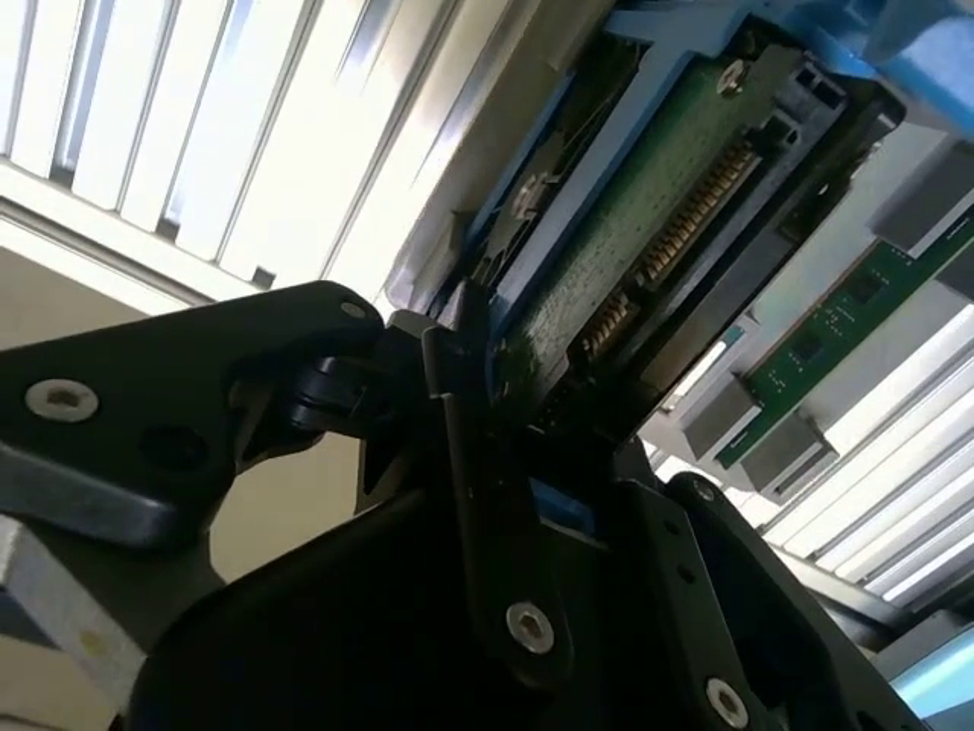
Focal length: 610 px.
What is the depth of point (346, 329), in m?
0.106
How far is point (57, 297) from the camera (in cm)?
26.7
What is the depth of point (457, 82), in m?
0.212
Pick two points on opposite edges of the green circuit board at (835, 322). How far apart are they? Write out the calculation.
Physical size ~ 2.2 cm
Edges: (819, 305), (856, 345)
Apparent size = sqrt((856 - 819)**2 + (345 - 305)**2) = 54 px
